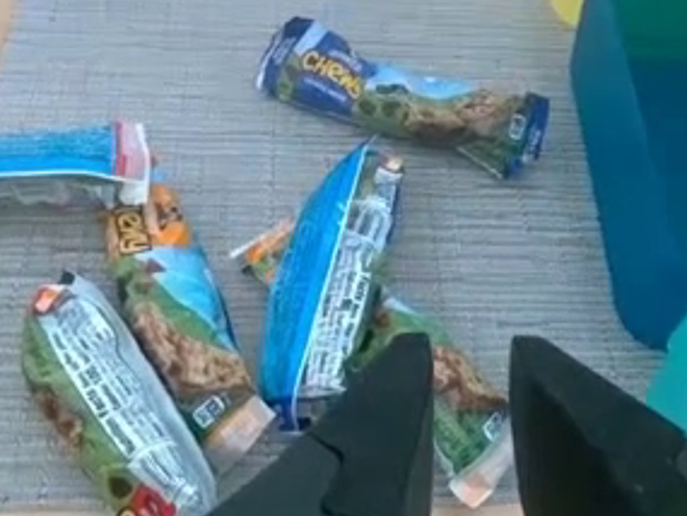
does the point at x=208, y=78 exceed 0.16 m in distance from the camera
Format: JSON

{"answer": true}

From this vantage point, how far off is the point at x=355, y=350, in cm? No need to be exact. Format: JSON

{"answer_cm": 27}

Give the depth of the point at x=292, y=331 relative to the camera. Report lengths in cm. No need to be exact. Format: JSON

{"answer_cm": 27}

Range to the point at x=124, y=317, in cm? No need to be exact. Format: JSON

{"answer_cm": 29}

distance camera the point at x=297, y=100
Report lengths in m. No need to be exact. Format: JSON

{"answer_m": 0.36}

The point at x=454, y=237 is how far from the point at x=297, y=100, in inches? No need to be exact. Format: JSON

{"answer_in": 4}

